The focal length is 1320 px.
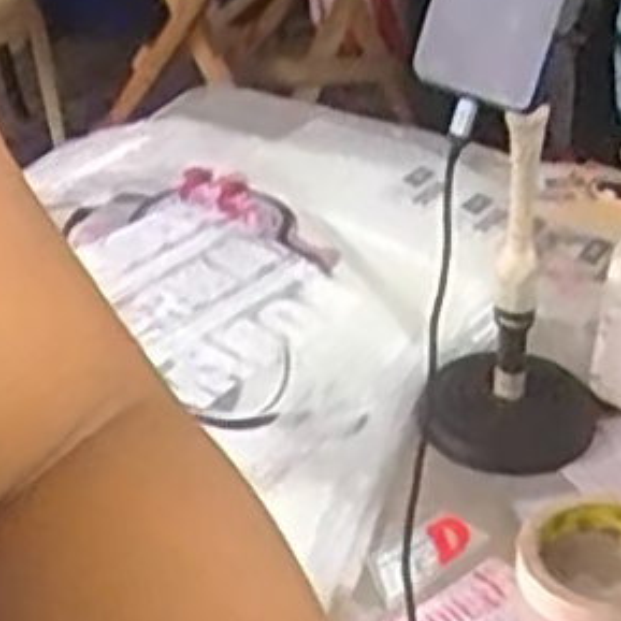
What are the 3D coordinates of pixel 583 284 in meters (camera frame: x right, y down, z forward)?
(0.195, -0.018, 0.944)

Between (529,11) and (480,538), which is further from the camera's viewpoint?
(480,538)

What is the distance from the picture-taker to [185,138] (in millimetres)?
1171

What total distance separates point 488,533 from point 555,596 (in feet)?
0.218

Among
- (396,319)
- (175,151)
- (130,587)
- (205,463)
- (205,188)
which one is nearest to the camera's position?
(130,587)

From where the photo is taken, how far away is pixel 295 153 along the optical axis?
3.722 feet

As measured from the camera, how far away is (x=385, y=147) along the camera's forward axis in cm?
113.4

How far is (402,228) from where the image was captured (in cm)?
102.3

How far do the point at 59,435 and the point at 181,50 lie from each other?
2303 mm

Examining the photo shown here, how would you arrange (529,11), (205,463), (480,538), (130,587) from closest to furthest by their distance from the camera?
1. (130,587)
2. (205,463)
3. (529,11)
4. (480,538)

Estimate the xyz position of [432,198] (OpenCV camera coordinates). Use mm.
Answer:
(98, -89, 1061)

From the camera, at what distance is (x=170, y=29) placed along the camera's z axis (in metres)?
2.577

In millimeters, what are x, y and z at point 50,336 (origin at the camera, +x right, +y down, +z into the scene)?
(-60, 6, 306)

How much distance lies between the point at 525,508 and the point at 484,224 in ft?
1.104

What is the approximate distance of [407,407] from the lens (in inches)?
32.70

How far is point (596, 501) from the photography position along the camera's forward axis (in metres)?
0.750

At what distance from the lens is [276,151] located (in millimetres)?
1144

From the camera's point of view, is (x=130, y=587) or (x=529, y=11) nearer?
(x=130, y=587)

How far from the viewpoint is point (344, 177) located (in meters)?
1.094

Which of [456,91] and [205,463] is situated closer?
[205,463]

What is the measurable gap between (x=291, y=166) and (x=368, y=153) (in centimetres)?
6.7

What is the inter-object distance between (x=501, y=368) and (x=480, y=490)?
87mm

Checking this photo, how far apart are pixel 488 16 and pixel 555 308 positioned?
0.337m
